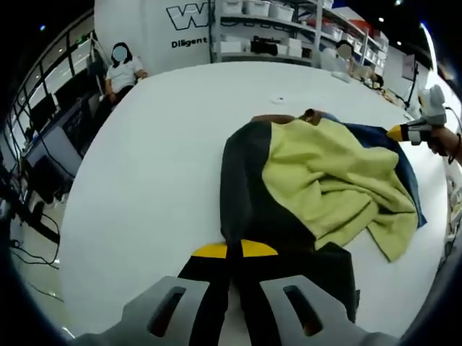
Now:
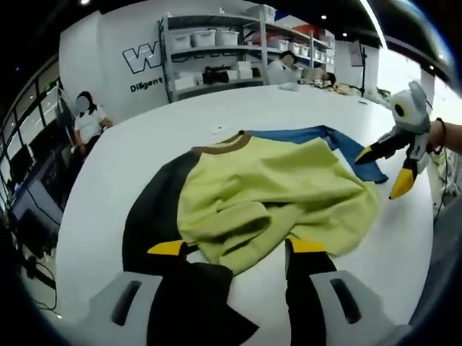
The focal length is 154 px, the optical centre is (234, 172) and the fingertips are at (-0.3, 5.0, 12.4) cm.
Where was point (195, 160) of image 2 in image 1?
[268, 130]
